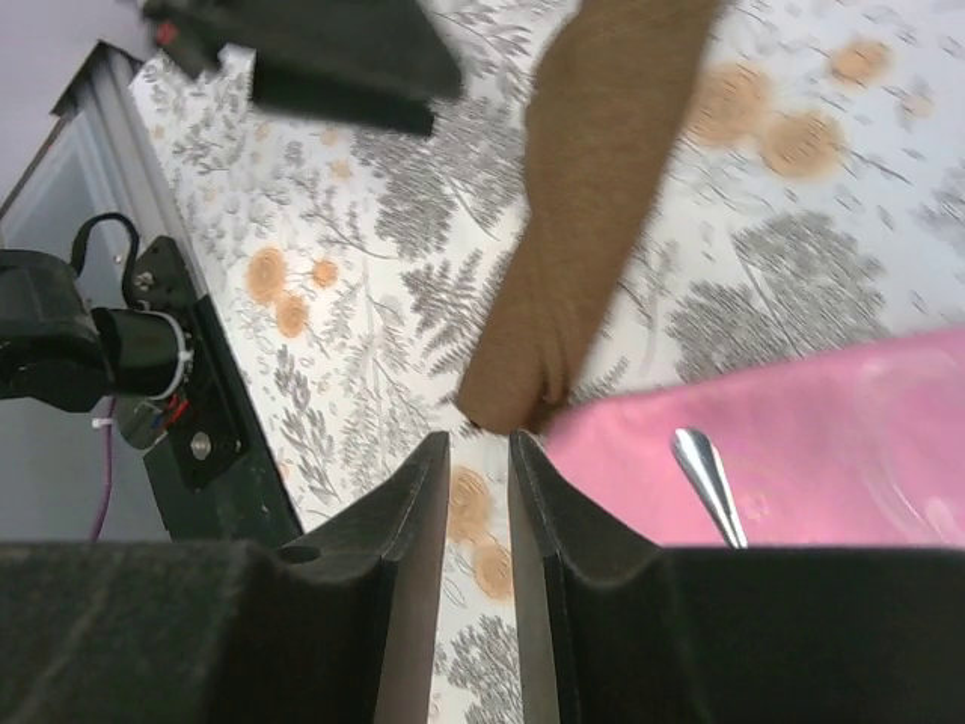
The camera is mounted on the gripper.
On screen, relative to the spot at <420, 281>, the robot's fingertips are lower.
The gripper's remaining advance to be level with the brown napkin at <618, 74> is 184 mm.
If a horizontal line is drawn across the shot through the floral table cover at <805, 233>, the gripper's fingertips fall below it.
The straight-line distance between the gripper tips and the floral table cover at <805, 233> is 190 mm.
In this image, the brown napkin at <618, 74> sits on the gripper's right.
